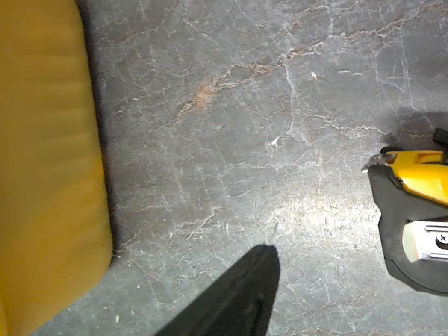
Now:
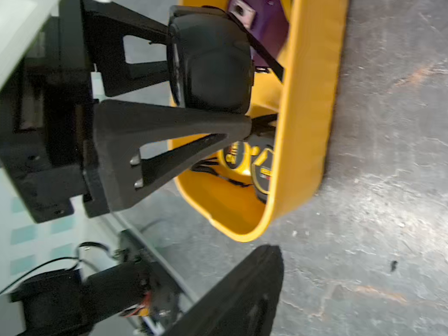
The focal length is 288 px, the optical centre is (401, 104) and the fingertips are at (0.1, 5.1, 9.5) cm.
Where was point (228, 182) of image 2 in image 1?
out of view
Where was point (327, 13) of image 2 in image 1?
[35, 49]
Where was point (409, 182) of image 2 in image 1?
[228, 219]
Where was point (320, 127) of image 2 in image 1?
[85, 190]
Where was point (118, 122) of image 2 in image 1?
out of view
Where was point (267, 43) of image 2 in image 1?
out of view
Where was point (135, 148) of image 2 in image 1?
out of view
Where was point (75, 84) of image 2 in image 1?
out of view
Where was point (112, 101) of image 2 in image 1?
out of view
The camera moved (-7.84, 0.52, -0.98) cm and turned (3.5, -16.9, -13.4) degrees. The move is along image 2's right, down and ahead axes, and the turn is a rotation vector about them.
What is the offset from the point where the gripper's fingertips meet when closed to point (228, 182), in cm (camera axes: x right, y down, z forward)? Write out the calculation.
Match in image 1: out of view, so can't triangulate
Depth ≈ 29.5 cm
Right of the camera ≈ -17.8 cm
Down from the camera ≈ 7.5 cm
Offset = (right, down, depth) − fingertips = (-17.8, 7.5, 29.5) − (0.1, 5.1, 9.5) = (-17.9, 2.4, 20.0) cm
Would the fingertips close on that exact spot? no
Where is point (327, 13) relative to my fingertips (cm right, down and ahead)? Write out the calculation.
Match in image 1: (35, 49)
Lens distortion: small
Corrected for the turn = (35, 49) rotated by (-3.5, 16.9, 13.4) degrees = (216, 24)
Shift in x = 216 − 327 = -111 px
Pixels from centre = 216 − 401 = -185 px
Depth = (focal length × move right − pixels from centre × move ahead) / shift = (288 × (-7.84) − (-185) × (-0.98)) / (-111) = (-2257.92 − 181.3) / (-111) = -2439.22 / (-111) = 22.0 cm
Right of the camera ≈ -5.6 cm
Down from the camera ≈ -6.5 cm
Offset = (right, down, depth) − fingertips = (-5.6, -6.5, 22.0) − (0.1, 5.1, 9.5) = (-5.7, -11.6, 12.5) cm
Would the fingertips close on that exact spot? no
